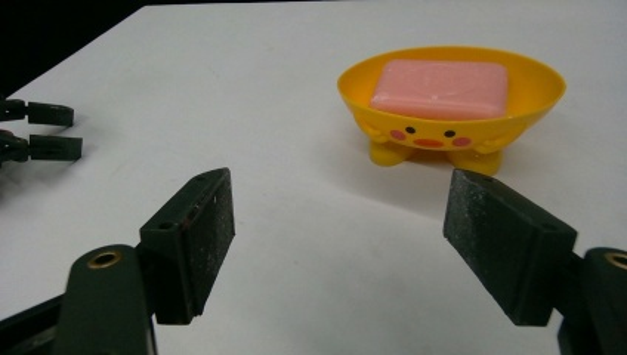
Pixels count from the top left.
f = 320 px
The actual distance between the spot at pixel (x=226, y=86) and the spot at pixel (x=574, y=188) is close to 0.316 m.
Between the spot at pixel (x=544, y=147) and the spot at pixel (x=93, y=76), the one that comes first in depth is the spot at pixel (x=544, y=147).
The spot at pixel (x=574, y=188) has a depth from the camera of 0.192 m.
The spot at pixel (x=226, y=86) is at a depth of 0.351 m.
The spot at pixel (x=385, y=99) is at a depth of 0.193 m.
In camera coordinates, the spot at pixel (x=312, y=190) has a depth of 0.234 m.
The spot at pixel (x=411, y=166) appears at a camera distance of 0.228 m.
